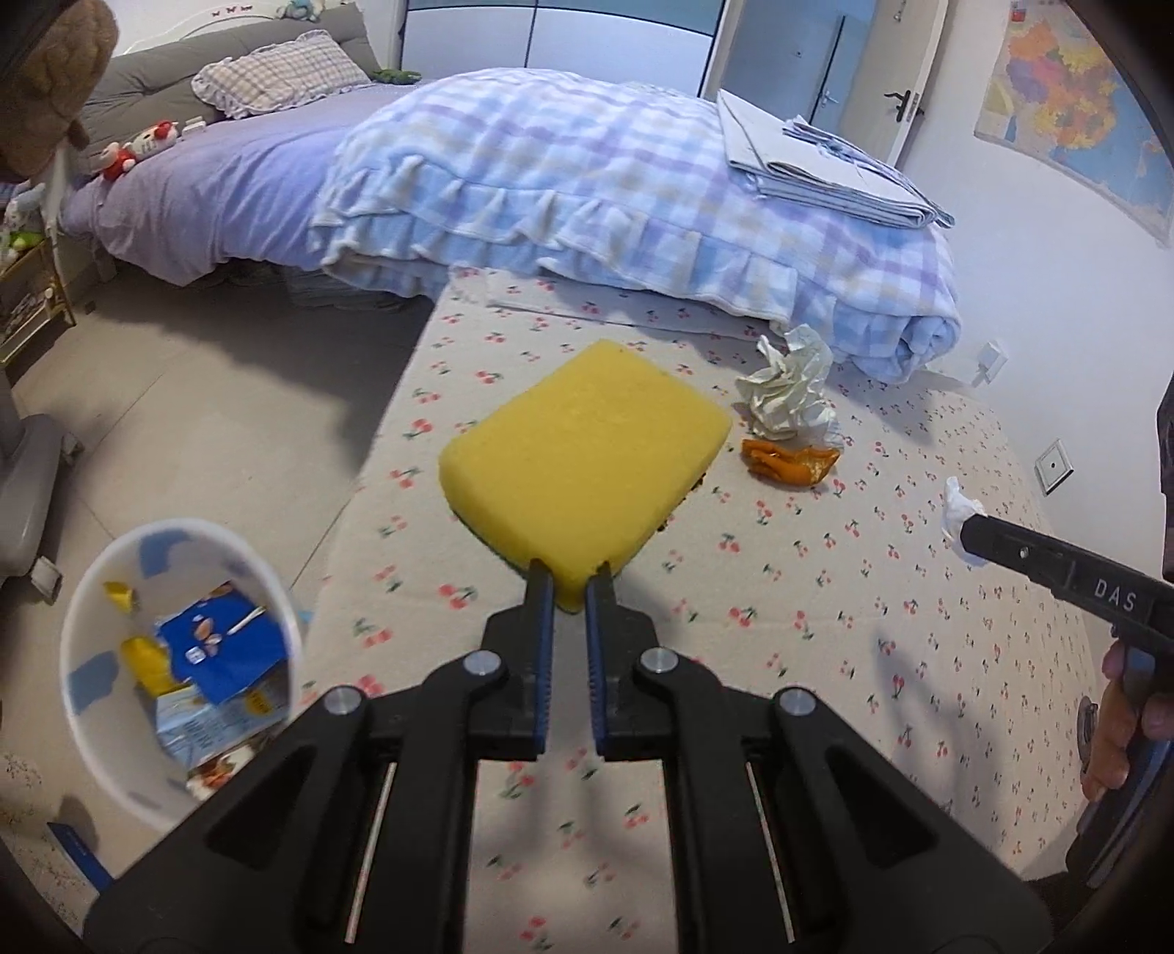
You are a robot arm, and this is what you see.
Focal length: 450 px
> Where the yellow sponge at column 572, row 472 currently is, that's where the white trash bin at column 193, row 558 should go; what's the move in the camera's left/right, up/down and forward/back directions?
Right: 24.2 cm, then up: 5.9 cm, then back: 8.4 cm.
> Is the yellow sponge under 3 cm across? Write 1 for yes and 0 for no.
0
